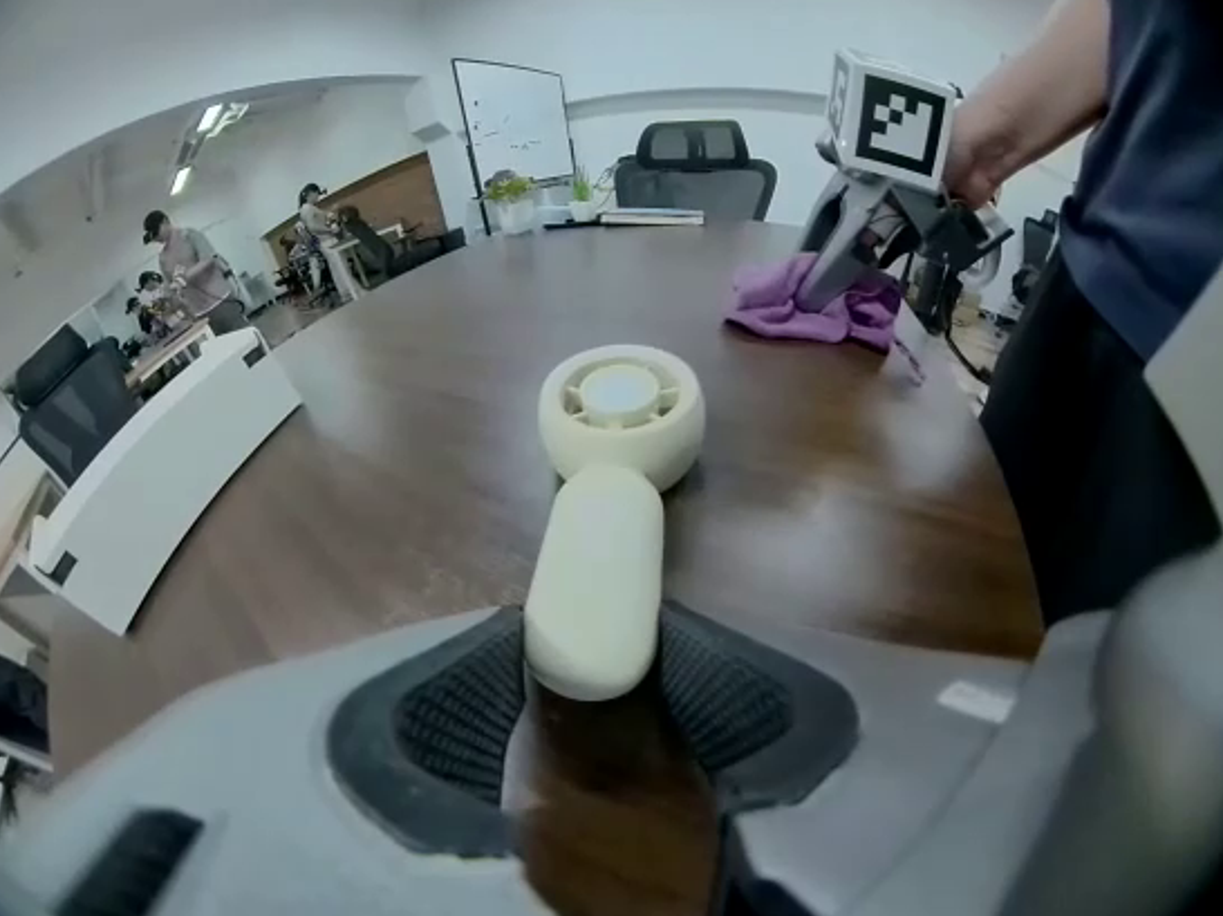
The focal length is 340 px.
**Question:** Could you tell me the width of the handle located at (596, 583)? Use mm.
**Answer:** 38 millimetres

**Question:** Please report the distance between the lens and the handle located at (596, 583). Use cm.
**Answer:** 9.2 centimetres

